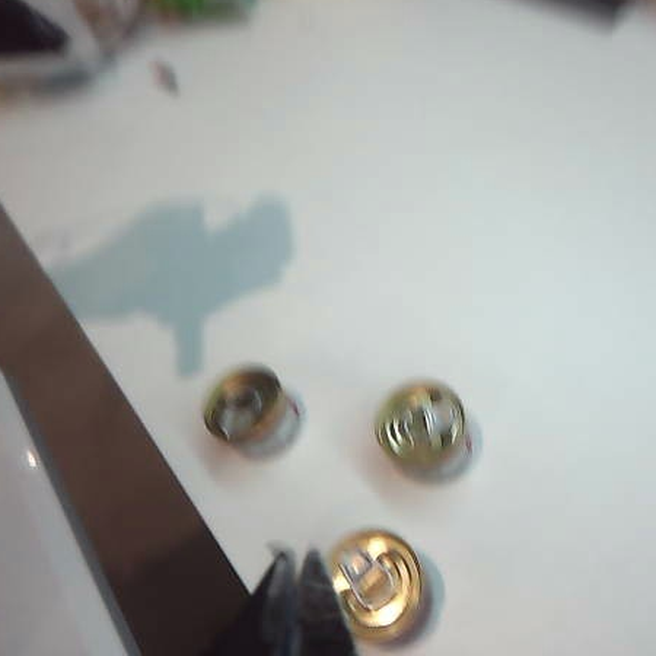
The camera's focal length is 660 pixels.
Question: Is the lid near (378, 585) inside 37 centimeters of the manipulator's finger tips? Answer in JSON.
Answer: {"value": true}

